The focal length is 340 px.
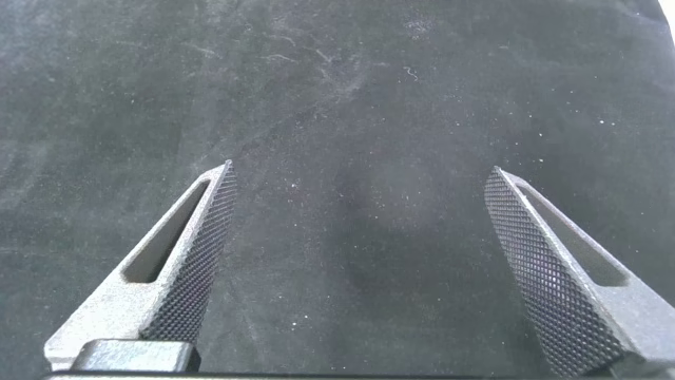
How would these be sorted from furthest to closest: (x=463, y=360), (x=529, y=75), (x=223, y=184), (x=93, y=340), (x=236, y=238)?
1. (x=529, y=75)
2. (x=236, y=238)
3. (x=463, y=360)
4. (x=223, y=184)
5. (x=93, y=340)

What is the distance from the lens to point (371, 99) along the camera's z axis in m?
0.23

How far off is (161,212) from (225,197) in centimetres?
10.7

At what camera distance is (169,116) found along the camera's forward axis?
0.23 meters

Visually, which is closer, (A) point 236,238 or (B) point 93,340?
(B) point 93,340

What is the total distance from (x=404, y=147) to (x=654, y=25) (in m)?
0.23

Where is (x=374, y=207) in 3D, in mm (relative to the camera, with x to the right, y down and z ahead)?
(24, 8, 204)

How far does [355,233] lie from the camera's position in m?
0.20

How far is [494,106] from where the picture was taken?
232mm

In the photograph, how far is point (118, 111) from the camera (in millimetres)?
225

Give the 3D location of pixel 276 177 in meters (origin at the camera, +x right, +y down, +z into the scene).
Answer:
(-0.036, -0.010, 0.210)

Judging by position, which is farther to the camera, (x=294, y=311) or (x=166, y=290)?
(x=294, y=311)

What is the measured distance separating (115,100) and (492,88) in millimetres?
257

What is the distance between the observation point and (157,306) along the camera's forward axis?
7.5cm

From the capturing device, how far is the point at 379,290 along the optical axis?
7.36 inches

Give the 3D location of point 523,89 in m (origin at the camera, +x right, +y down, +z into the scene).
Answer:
(0.131, -0.073, 0.237)

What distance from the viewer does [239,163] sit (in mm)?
213

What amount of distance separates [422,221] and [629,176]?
13.8 cm

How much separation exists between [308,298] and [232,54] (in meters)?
0.18

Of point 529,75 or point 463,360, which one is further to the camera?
point 529,75

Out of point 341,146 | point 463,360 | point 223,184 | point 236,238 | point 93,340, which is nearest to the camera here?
point 93,340

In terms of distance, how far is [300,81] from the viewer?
0.775ft

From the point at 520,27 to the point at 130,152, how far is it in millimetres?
291
